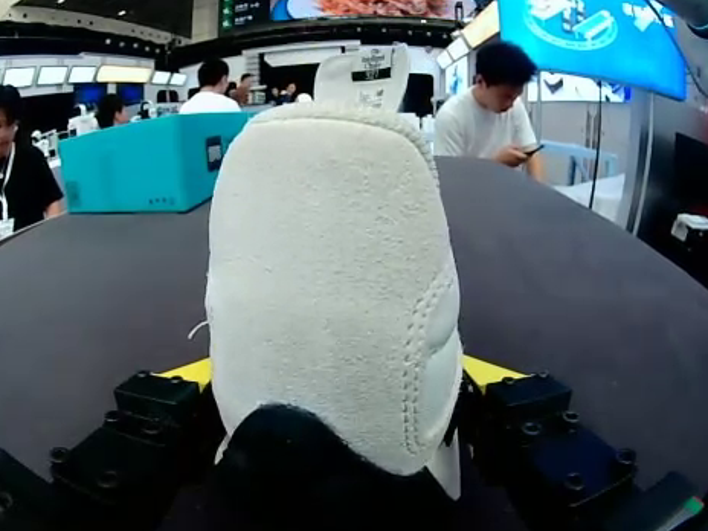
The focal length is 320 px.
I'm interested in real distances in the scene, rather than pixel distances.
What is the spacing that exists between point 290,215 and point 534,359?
0.166 m

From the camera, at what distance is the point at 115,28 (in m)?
3.914

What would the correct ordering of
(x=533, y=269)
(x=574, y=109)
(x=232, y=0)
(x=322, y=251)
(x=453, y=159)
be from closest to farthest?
(x=322, y=251) < (x=533, y=269) < (x=453, y=159) < (x=574, y=109) < (x=232, y=0)

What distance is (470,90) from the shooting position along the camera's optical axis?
112.0cm

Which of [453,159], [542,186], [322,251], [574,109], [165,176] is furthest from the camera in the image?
[574,109]

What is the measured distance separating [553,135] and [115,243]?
4.508 m

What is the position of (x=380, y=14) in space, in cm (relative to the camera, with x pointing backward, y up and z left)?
(-511.4, 508.4, -59.4)

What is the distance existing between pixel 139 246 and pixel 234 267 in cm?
31.6

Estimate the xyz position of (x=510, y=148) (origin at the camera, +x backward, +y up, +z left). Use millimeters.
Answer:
(-1102, 444, -620)

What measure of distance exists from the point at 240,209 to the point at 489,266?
9.82 inches

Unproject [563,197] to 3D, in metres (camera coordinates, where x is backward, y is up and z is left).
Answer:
(-0.506, 0.118, -0.397)

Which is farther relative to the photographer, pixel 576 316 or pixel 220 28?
pixel 220 28

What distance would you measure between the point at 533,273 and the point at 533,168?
3.806ft

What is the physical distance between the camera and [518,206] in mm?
441

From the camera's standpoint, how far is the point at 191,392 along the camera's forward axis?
0.071 metres

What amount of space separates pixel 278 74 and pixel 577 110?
19.026 feet

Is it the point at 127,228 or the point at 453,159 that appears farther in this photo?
the point at 453,159

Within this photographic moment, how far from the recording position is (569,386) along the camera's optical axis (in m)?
0.137

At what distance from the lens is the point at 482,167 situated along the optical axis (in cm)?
77.7

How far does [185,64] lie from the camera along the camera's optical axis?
5.669 metres

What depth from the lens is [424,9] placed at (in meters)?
4.897

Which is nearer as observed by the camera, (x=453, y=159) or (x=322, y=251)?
(x=322, y=251)

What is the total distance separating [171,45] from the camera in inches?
210.83
